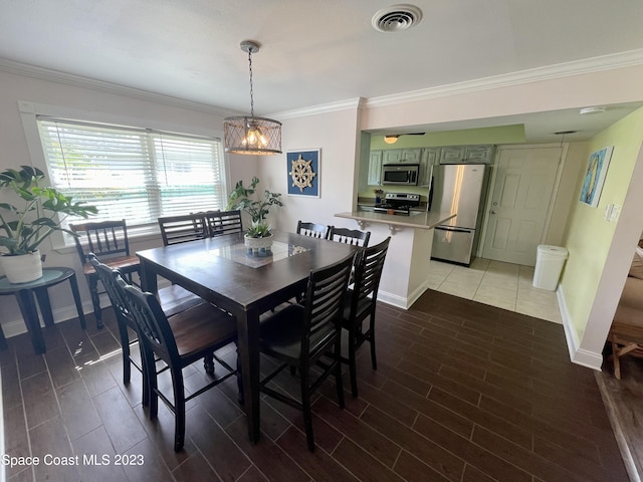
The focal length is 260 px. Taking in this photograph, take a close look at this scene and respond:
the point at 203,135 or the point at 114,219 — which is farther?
the point at 203,135

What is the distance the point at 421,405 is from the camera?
170 cm

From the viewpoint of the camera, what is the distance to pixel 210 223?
286 cm

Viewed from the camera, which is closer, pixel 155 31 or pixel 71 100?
pixel 155 31

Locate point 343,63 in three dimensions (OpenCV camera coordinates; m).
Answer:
(0.17, -1.43, 2.08)

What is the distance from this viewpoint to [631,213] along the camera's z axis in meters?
1.84

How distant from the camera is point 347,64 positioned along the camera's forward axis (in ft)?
6.88

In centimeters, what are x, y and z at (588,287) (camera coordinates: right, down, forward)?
(232, 41, 224)

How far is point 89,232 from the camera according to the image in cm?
262

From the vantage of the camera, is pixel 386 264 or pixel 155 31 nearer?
pixel 155 31

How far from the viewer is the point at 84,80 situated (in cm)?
246

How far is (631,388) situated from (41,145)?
204 inches

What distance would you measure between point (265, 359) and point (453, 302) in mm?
2287

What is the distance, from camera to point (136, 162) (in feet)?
9.89

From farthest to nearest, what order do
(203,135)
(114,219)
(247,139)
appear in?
1. (203,135)
2. (114,219)
3. (247,139)

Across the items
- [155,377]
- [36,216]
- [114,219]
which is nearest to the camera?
[155,377]

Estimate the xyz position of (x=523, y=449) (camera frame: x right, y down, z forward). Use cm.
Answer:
(112, 116, 143)

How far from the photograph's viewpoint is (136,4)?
1.39m

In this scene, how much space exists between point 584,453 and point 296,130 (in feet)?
13.0

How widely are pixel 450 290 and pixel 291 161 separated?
112 inches

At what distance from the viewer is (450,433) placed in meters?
1.52

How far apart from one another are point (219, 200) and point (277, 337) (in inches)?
118

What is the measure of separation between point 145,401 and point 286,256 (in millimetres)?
1294
